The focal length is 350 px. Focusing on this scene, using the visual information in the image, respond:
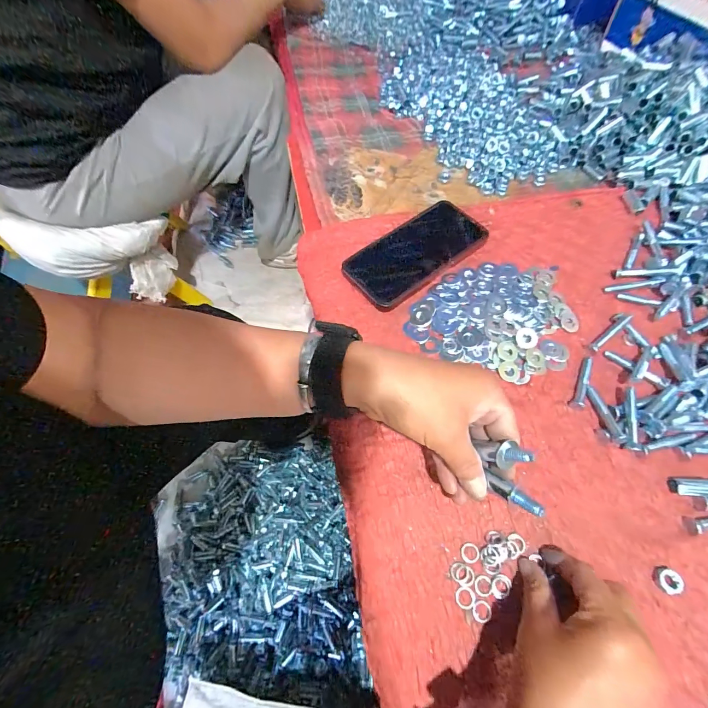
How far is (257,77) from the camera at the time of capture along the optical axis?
1.958ft

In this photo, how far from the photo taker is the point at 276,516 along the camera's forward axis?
0.62m

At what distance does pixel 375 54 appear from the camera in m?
0.67

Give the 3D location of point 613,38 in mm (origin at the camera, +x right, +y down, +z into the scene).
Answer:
(480, -580, 644)

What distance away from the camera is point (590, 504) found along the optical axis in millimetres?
285

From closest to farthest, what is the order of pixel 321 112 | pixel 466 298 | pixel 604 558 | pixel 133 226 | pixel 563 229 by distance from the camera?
pixel 604 558, pixel 466 298, pixel 563 229, pixel 321 112, pixel 133 226

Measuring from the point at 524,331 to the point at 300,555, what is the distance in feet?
1.65

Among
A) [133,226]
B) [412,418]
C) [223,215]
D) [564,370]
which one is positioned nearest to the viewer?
[412,418]

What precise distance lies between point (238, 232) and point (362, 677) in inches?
41.92

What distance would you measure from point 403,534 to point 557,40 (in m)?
0.93

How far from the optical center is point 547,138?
49.2 cm

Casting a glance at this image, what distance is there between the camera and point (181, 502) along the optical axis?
2.327ft

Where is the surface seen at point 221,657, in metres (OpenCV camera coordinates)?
(-0.214, 0.497, 0.568)

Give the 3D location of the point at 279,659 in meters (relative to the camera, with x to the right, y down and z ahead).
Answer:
(-0.115, 0.479, 0.541)

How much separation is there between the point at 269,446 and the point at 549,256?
623 mm

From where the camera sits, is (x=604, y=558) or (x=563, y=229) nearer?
(x=604, y=558)

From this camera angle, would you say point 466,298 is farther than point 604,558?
Yes

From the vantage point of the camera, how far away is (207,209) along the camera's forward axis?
1.10 m

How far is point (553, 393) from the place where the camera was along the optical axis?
0.33m

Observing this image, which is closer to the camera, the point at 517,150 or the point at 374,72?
the point at 517,150

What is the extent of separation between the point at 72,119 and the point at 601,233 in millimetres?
750

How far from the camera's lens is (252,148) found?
66.7cm

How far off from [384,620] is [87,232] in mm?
735
